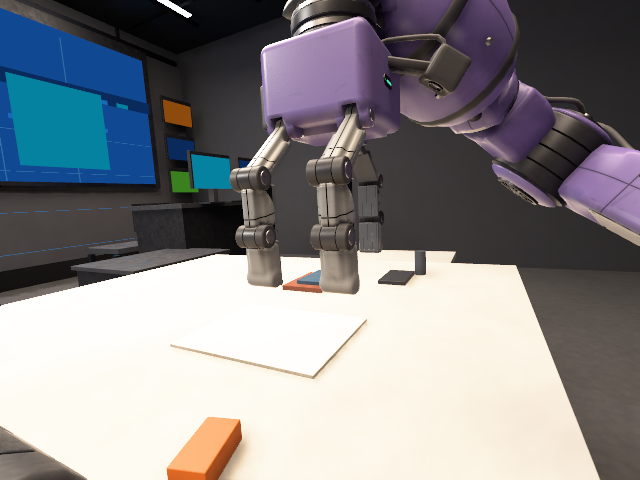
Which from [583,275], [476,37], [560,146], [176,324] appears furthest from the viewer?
[583,275]

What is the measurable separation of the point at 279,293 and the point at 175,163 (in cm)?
602.2

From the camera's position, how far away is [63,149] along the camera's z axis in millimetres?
4471

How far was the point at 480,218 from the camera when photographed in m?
4.61

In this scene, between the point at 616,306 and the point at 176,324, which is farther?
the point at 616,306

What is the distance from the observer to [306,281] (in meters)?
1.18

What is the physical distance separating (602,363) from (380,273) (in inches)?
66.09

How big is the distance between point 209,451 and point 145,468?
0.09m

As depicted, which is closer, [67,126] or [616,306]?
[616,306]

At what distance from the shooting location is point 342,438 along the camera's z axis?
441 millimetres

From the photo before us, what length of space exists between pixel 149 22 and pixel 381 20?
22.911 feet

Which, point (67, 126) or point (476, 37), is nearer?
point (476, 37)

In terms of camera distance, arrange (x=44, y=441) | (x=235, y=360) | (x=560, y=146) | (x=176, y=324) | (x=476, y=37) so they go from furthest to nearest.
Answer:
1. (x=176, y=324)
2. (x=235, y=360)
3. (x=44, y=441)
4. (x=560, y=146)
5. (x=476, y=37)

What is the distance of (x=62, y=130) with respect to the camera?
14.629ft

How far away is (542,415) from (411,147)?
15.899ft

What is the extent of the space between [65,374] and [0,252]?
15.834 feet

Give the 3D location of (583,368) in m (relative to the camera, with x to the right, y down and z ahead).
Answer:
(1.554, 0.758, 1.923)

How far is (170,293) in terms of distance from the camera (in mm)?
1234

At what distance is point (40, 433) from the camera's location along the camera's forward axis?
0.48m

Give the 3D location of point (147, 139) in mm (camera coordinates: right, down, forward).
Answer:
(-2963, -1726, 5602)

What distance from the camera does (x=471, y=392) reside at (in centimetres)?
52.6

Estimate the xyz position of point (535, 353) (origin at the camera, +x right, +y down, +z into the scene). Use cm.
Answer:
(42.2, 22.2, 63.9)

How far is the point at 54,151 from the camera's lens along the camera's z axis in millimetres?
4378
